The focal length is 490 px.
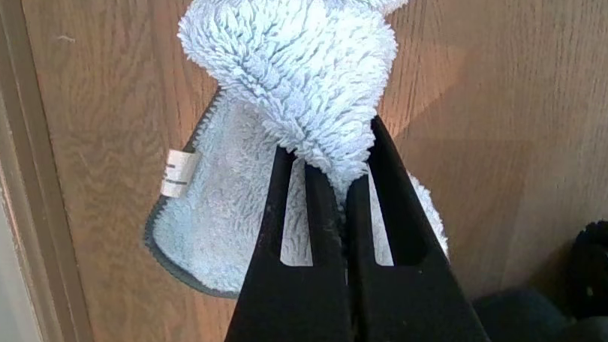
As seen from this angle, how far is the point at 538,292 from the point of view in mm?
529

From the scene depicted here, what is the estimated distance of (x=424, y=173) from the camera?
0.514 m

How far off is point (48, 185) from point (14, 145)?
67mm

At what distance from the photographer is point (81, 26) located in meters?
0.428

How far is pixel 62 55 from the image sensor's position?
1.445 ft

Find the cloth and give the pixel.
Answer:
(296, 36)

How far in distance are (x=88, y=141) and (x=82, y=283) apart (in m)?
0.192

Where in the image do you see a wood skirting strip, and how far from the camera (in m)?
(10,165), 0.440 m

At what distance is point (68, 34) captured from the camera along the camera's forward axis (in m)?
0.431

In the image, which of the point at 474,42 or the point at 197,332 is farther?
the point at 197,332

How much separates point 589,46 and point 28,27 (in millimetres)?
516

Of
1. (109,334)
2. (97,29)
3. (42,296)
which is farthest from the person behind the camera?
(109,334)

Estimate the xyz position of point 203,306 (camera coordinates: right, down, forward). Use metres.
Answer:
(-0.123, 0.164, 0.599)

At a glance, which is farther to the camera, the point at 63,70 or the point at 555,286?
the point at 555,286

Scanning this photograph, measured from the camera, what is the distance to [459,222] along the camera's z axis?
540 millimetres

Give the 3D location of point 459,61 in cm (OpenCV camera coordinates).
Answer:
(14.6, -10.4, 45.6)

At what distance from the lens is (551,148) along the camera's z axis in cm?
49.7

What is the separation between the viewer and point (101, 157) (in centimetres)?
49.5

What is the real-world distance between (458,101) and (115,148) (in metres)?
0.345
